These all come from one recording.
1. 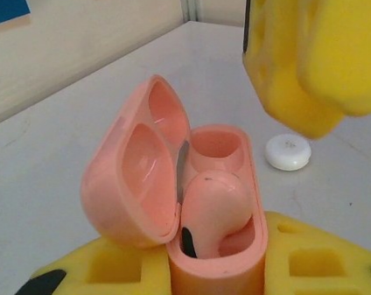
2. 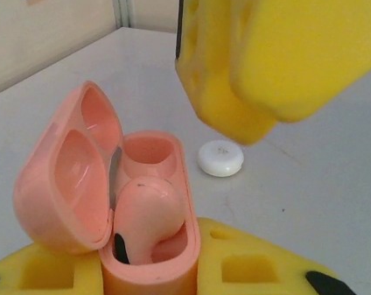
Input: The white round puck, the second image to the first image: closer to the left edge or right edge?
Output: right edge
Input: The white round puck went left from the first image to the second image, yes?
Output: yes
